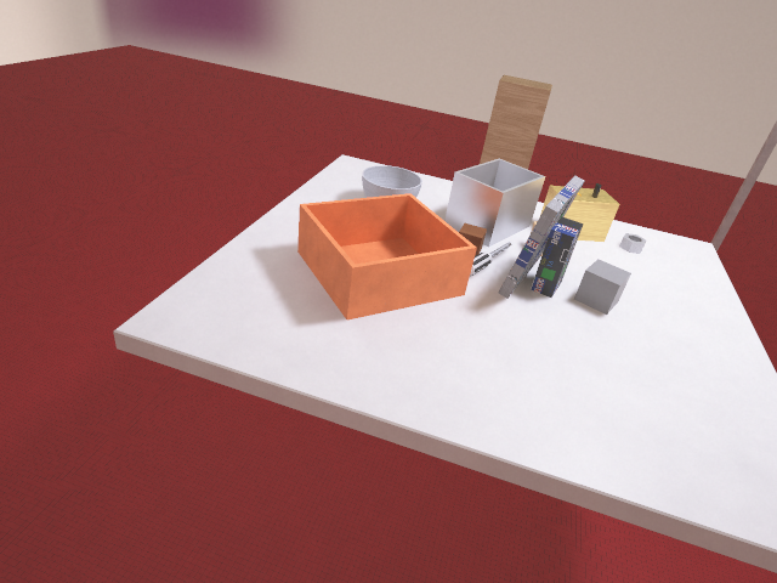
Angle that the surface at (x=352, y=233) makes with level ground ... 90°
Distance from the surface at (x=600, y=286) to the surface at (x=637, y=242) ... 25.5 centimetres
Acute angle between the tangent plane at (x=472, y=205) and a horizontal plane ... 90°
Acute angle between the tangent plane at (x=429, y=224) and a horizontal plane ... 90°
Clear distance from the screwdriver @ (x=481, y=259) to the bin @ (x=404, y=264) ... 3.0 centimetres
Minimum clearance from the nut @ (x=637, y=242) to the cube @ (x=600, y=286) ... 19.0 centimetres
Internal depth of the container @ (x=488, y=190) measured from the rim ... 9.6 centimetres
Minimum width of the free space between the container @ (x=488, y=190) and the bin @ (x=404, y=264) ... 10.2 centimetres
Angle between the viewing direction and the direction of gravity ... 57°
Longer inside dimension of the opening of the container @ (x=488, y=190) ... 13.3 centimetres
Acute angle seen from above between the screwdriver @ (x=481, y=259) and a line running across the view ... 50°
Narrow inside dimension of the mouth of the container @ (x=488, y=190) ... 9.0 centimetres
